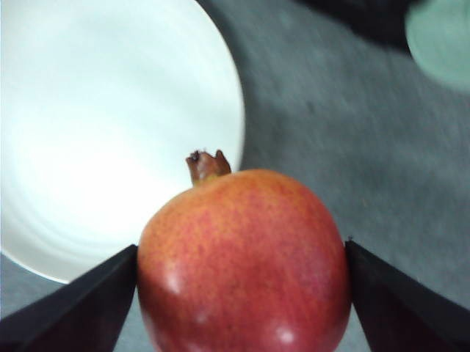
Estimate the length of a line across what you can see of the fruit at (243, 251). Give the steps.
Physical span ≈ 6.8 cm
Endpoints: (138, 251), (344, 251)
Apparent span = 344 − 138 = 206 px
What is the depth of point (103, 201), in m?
0.227
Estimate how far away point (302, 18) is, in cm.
21.1
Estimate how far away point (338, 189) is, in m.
0.210
